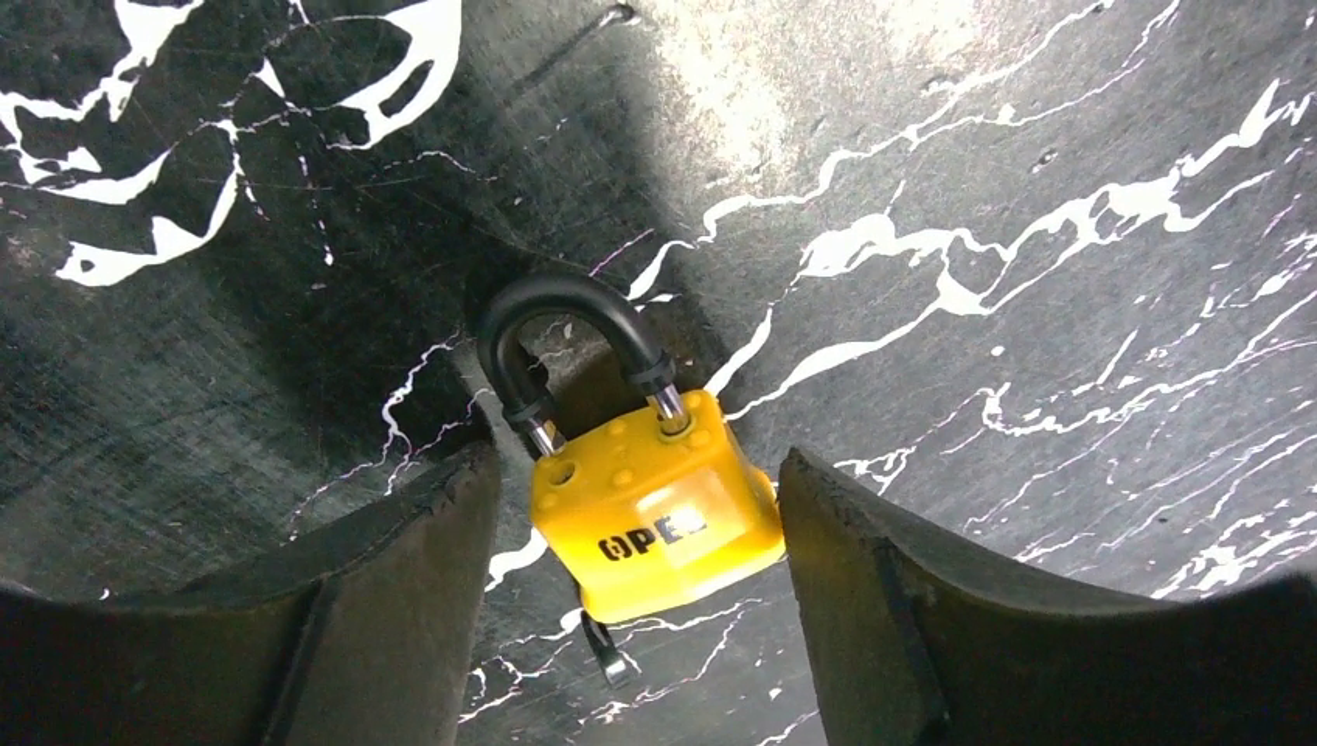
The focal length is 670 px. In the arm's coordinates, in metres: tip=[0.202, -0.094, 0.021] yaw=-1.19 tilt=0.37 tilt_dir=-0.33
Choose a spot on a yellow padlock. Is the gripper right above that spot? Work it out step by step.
Yellow padlock: pixel (656, 519)
Spot straight below the gripper: (635, 459)
Gap right in the image ~ -0.001 m
Gap up in the image ~ 0.000 m
Image right, in the arm's axes = (cos(yaw), sin(yaw)) = (cos(-1.19), sin(-1.19)) = (0.372, -0.928)
Image up, in the arm's axes = (-sin(yaw), cos(yaw)) = (0.928, 0.372)
Move = gap right * image right + gap up * image up = -0.001 * (0.372, -0.928) + 0.000 * (0.928, 0.372) = (0.000, 0.001) m
New position = tip + move = (0.202, -0.094) + (0.000, 0.001) = (0.202, -0.093) m
Distance to move = sqrt(0.000**2 + 0.001**2) = 0.001 m
Lined up (within 0.02 m)? 0.001 < 0.02, so yes
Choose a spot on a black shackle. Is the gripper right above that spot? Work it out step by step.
Black shackle: pixel (545, 294)
Spot straight below the gripper: (635, 459)
Gap right in the image ~ -0.016 m
Gap up in the image ~ 0.043 m
Image right, in the arm's axes = (cos(yaw), sin(yaw)) = (cos(-1.19), sin(-1.19)) = (0.372, -0.928)
Image up, in the arm's axes = (-sin(yaw), cos(yaw)) = (0.928, 0.372)
Move = gap right * image right + gap up * image up = -0.016 * (0.372, -0.928) + 0.043 * (0.928, 0.372) = (0.034, 0.031) m
New position = tip + move = (0.202, -0.094) + (0.034, 0.031) = (0.236, -0.063) m
Distance to move = sqrt(0.034**2 + 0.031**2) = 0.046 m
Lined up (within 0.02 m)? 0.046 >= 0.02, so no
